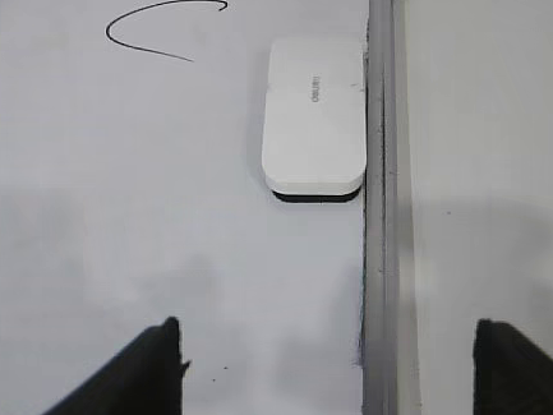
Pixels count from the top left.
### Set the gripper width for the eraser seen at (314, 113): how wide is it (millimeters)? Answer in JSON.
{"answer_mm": 65}

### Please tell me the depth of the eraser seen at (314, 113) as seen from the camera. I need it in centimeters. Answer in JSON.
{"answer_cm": 40.8}

